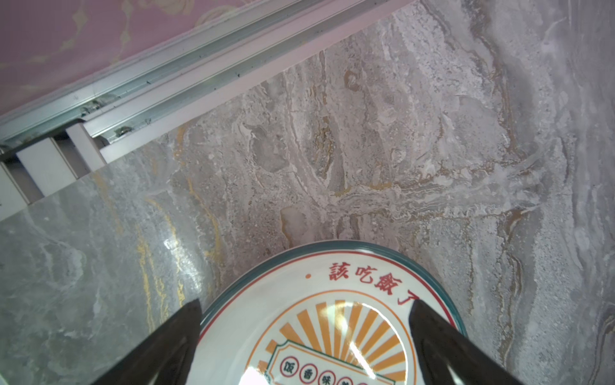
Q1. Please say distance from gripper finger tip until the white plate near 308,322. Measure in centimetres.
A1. roughly 5.8 centimetres

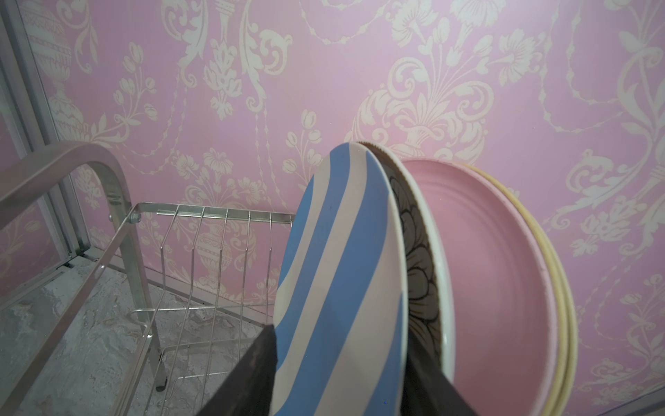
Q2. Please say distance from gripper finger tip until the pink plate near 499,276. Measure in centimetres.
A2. roughly 11.1 centimetres

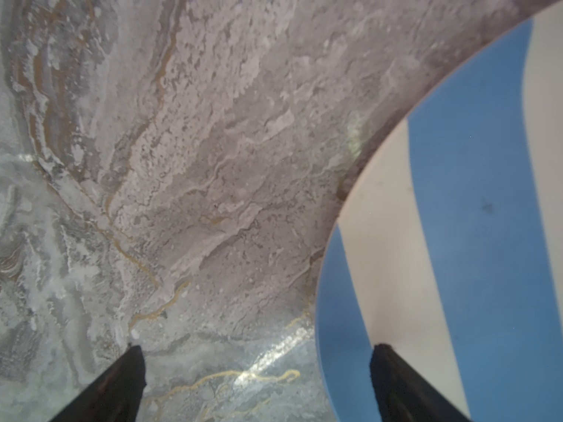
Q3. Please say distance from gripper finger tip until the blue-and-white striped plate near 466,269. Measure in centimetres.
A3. roughly 8.6 centimetres

